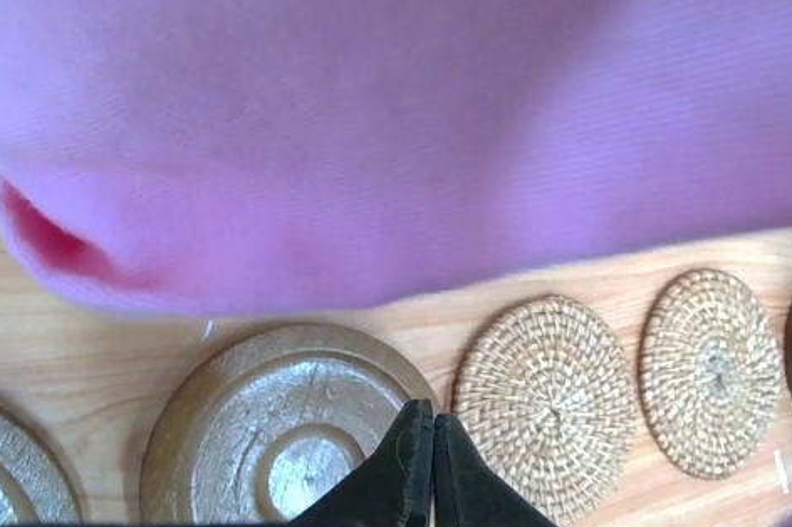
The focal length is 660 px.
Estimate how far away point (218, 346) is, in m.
0.21
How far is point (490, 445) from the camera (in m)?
0.26
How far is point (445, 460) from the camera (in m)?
0.11
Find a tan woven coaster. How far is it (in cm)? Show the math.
Pixel: (710, 349)
Edges: (710, 271), (710, 477)
Span in pixels = 477 − 271 = 206 px
Actual span ≈ 10.5 cm
Distance from the camera = focal length × actual span / span in pixels = 660 × 10.5 / 206 = 33.6 cm
